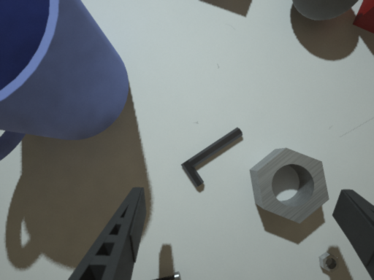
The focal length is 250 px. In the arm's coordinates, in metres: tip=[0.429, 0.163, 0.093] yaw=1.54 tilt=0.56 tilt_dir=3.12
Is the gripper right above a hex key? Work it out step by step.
Hex key: pixel (207, 154)
Spot straight below the gripper: (228, 191)
Gap right in the picture ≈ -0.014 m
Gap up in the picture ≈ 0.025 m
Picture right, in the arm's axes = (cos(yaw), sin(yaw)) = (cos(1.54), sin(1.54)) = (0.031, 1.000)
Picture up, in the arm's axes = (-sin(yaw), cos(yaw)) = (-1.000, 0.031)
Move = gap right * picture right + gap up * picture up = -0.014 * (0.031, 1.000) + 0.025 * (-1.000, 0.031) = (-0.025, -0.013) m
Target = tip + move = (0.429, 0.163) + (-0.025, -0.013) = (0.404, 0.150) m
Distance to move = sqrt((-0.025)^2 + (-0.013)^2) = 0.028 m
Lined up (within 0.02 m)? 0.028 >= 0.02, so no
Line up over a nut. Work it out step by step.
Nut: pixel (306, 191)
Spot straight below the gripper: (228, 191)
Gap right in the picture ≈ 0.046 m
Gap up in the picture ≈ 0.002 m
Picture right, in the arm's axes = (cos(yaw), sin(yaw)) = (cos(1.54), sin(1.54)) = (0.031, 1.000)
Picture up, in the arm's axes = (-sin(yaw), cos(yaw)) = (-1.000, 0.031)
Move = gap right * picture right + gap up * picture up = 0.046 * (0.031, 1.000) + 0.002 * (-1.000, 0.031) = (-0.001, 0.046) m
Target = tip + move = (0.429, 0.163) + (-0.001, 0.046) = (0.428, 0.209) m
Distance to move = sqrt((-0.001)^2 + 0.046^2) = 0.046 m
Already lined up (within 0.02 m)? 0.046 >= 0.02, so no
